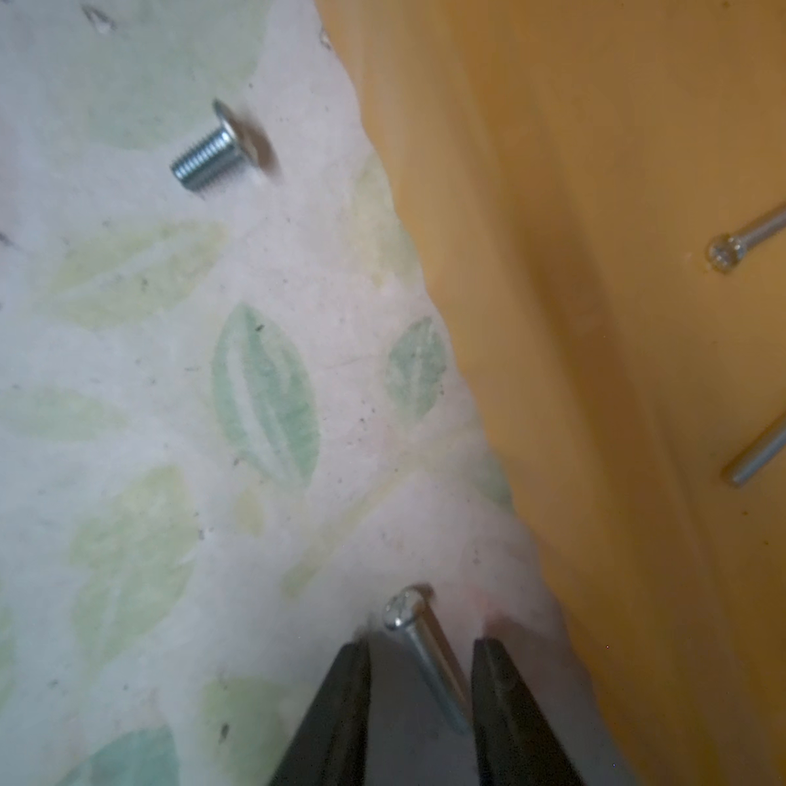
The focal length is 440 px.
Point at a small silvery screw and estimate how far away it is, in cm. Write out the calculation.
Pixel: (227, 149)
Opposite edges: (181, 182), (243, 127)
Size in the image = sqrt((243 - 181)**2 + (182 - 127)**2) = 83 px
True size ~ 1.6 cm
Depth = focal length * true size / size in the image = 440 * 1.6 / 83 = 8.5 cm
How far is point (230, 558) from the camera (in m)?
0.09
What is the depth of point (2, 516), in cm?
8.5
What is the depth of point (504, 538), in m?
0.11
